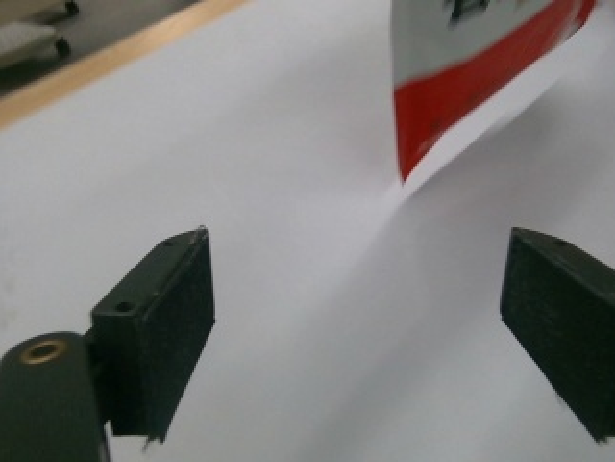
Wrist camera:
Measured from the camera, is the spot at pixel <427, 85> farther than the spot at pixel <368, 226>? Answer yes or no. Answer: no
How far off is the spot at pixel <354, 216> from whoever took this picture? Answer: 0.25 m
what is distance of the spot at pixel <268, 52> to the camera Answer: 0.36 m
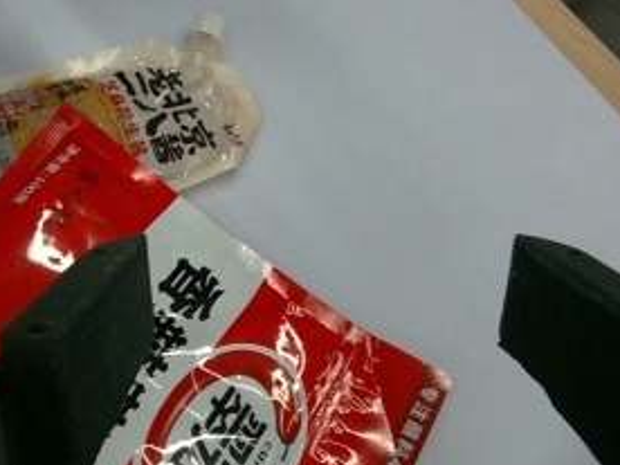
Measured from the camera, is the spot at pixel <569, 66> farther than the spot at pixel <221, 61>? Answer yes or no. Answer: yes
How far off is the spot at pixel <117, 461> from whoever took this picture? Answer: 0.19 m
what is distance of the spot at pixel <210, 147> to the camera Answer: 0.26 m
